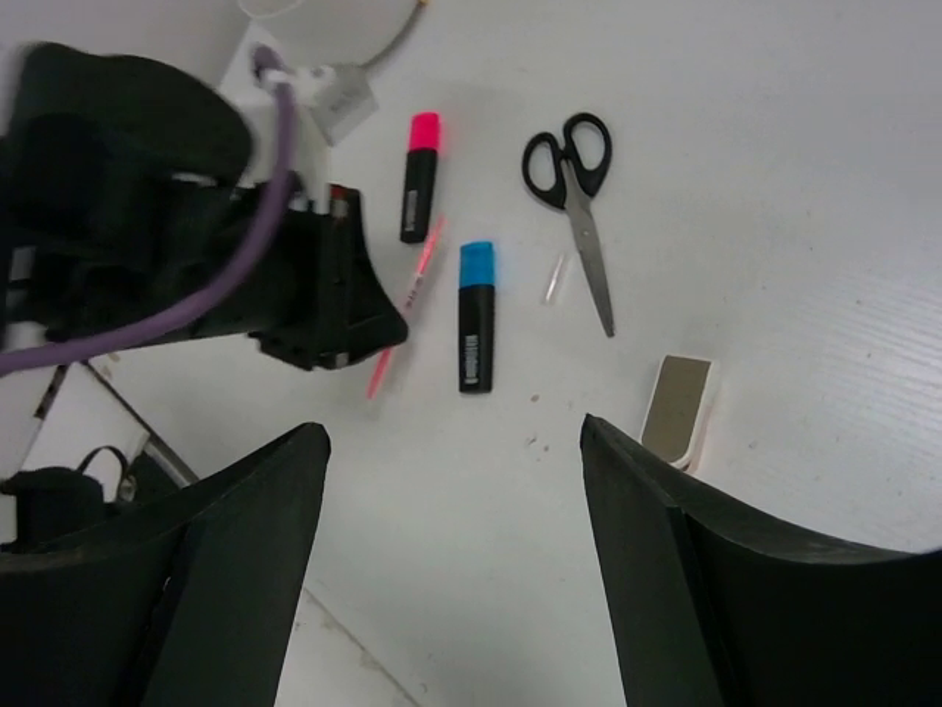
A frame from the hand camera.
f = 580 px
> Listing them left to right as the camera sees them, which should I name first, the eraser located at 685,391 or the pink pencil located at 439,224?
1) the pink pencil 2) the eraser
1)
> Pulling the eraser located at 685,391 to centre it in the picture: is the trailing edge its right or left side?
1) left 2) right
2)
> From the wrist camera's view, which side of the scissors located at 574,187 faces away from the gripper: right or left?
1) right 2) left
1)
